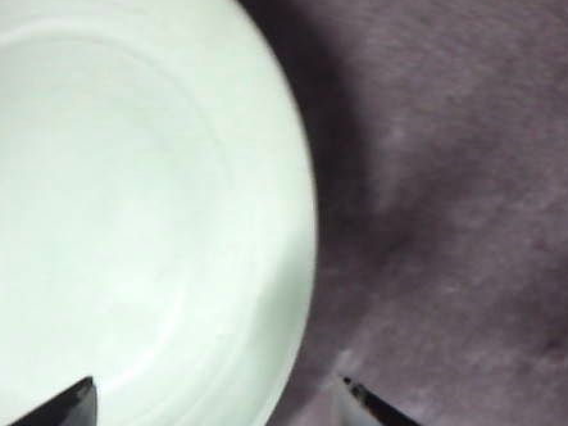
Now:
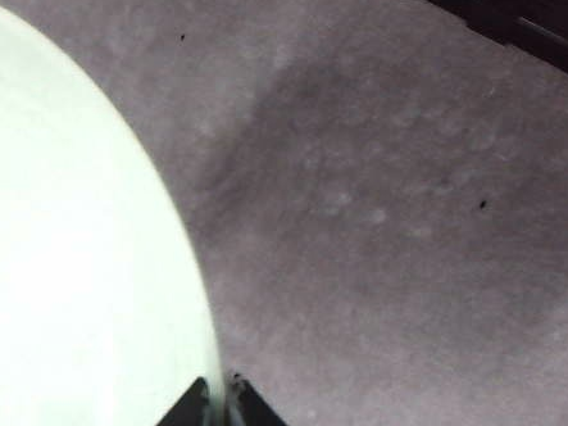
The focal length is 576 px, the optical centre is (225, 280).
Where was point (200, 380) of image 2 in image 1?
on the gripper
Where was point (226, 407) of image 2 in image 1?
on the gripper
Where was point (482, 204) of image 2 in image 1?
out of view
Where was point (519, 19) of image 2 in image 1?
out of view
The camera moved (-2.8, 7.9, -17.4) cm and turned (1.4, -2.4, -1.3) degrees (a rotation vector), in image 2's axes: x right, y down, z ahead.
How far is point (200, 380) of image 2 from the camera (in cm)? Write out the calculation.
Same point in image 1: it moves with the camera, so can't triangulate
Depth by eye: about 12.6 cm
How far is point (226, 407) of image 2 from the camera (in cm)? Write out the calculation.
Same point in image 1: it moves with the camera, so can't triangulate
Depth by eye: about 11.5 cm
